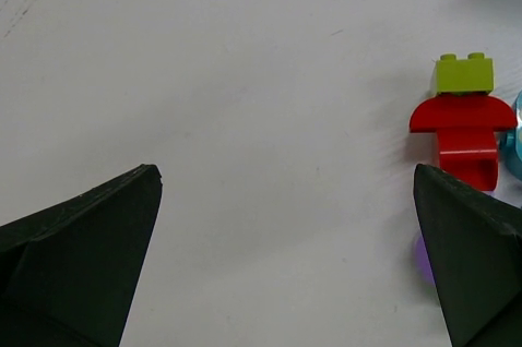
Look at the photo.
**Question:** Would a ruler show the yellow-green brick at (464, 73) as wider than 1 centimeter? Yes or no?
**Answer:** yes

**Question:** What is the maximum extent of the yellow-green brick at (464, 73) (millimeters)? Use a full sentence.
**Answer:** End to end, the yellow-green brick at (464, 73) spans about 33 millimeters.

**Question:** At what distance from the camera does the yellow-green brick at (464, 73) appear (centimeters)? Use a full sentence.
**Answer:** The yellow-green brick at (464, 73) sits 24.7 centimeters from the camera.

